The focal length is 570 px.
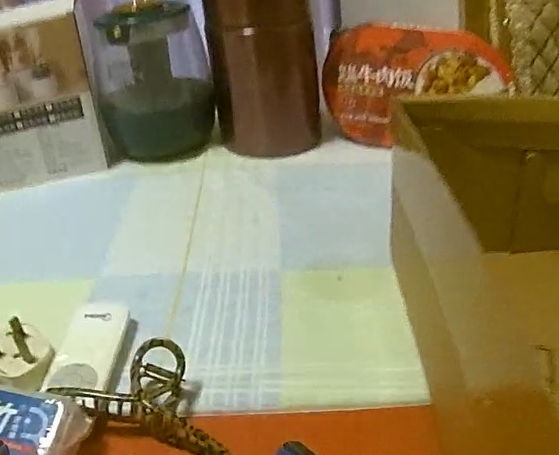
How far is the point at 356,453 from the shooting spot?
29.6 centimetres

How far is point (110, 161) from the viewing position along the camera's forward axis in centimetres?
61.0

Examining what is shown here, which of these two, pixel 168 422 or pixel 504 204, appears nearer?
pixel 168 422

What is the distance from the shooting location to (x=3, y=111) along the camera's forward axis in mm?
540

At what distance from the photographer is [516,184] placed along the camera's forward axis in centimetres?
41.3

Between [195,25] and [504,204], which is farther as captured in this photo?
[195,25]

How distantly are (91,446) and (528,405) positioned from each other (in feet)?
0.79

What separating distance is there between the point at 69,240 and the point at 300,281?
213 millimetres

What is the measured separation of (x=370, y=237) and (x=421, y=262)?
14.2cm

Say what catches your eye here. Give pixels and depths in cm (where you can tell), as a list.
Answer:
- open cardboard box (555,273): 41.9 cm
- floss box (4,436)
- plug (15,358): 33.8 cm

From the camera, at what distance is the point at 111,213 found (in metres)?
0.53

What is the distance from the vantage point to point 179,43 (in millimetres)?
570

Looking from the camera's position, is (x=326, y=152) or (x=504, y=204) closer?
(x=504, y=204)

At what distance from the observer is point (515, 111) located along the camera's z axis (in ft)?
1.25

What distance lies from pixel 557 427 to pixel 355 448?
0.17 meters

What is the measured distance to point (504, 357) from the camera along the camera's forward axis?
0.20 metres

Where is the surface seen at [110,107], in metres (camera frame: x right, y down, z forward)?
(-0.172, -0.129, 0.582)

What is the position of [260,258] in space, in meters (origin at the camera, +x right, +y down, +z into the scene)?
(-0.015, 0.024, 0.453)
